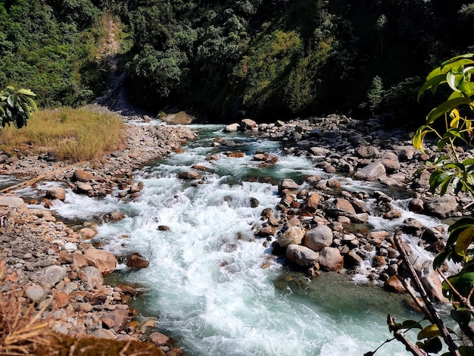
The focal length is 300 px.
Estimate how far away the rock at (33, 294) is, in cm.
472.7
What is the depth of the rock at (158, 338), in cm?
478.5
